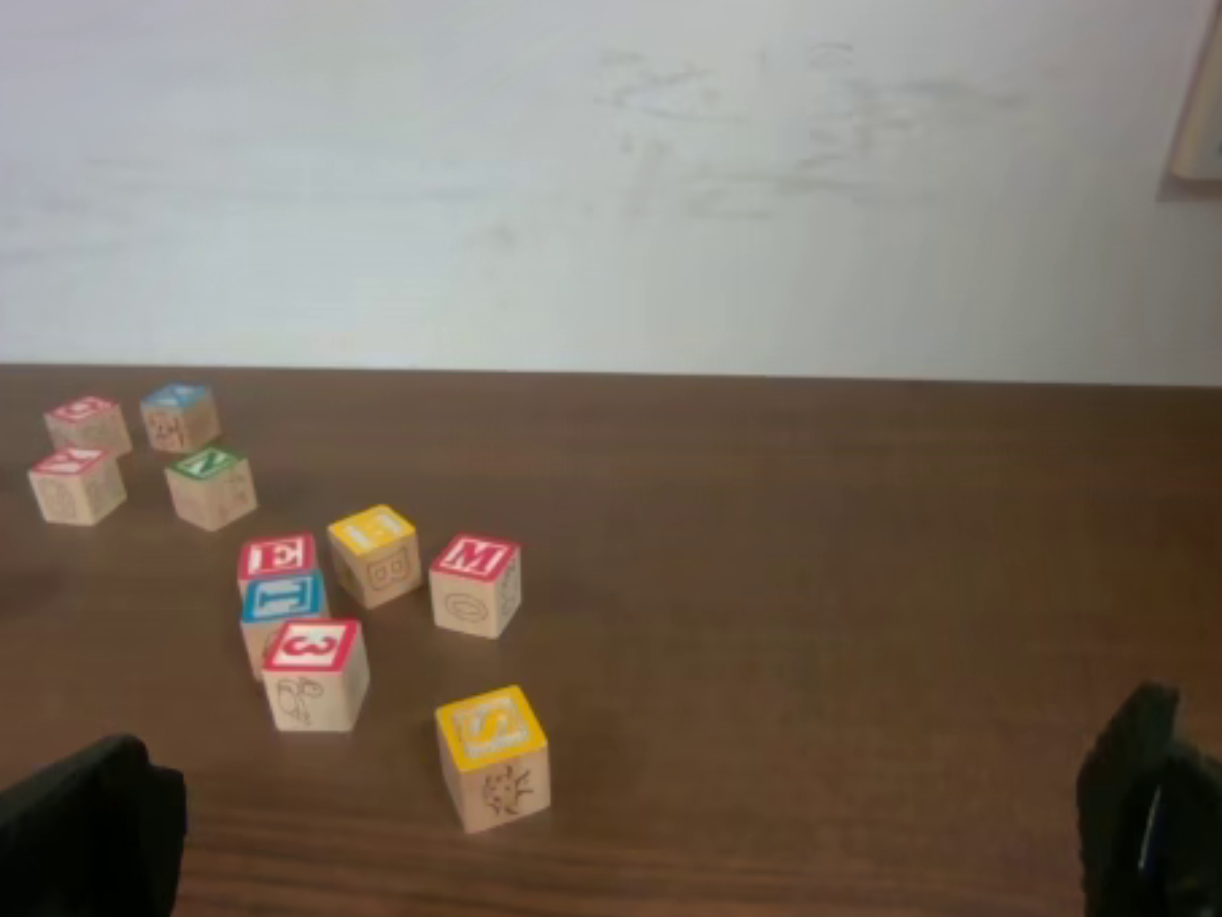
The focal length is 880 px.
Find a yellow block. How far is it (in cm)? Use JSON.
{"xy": [489, 726], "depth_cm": 29.3}
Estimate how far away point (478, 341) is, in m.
0.62
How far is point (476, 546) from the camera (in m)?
0.39
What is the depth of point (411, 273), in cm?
60.3
